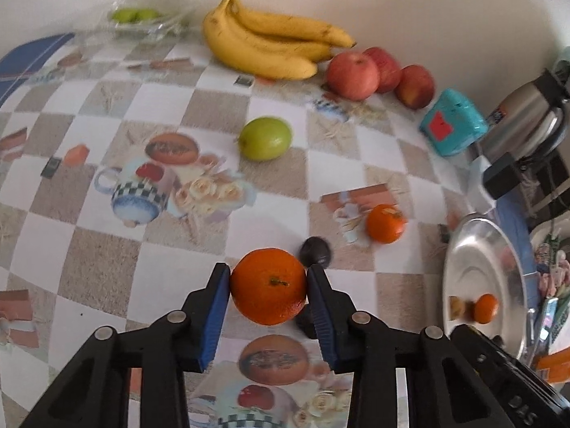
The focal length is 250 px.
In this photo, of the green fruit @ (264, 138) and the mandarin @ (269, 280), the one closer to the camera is the mandarin.
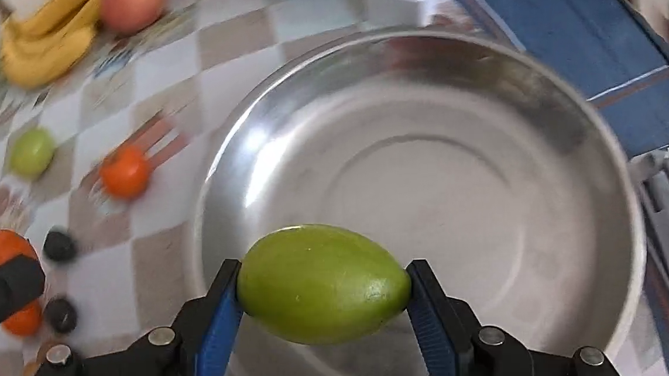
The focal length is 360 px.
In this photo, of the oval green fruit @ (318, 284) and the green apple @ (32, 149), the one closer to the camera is the oval green fruit.
